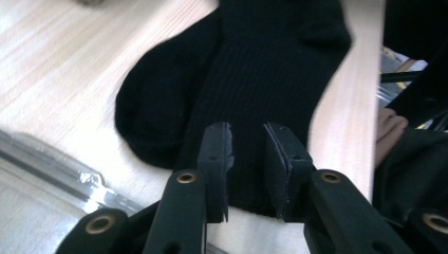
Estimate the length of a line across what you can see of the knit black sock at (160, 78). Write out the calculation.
Physical size ≈ 3.1 cm
Opposite edges: (133, 69), (196, 92)
Size in pixels = sqrt((196 - 133)^2 + (92 - 69)^2) = 67 px
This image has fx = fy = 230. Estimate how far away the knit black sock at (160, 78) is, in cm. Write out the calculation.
Depth = focal length * physical size / size in pixels = 230 * 3.1 / 67 = 10.6 cm
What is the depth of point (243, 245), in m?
0.11
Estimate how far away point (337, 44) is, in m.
0.17
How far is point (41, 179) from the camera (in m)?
0.09
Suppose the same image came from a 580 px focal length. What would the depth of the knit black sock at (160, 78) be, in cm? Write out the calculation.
Depth = focal length * physical size / size in pixels = 580 * 3.1 / 67 = 26.8 cm
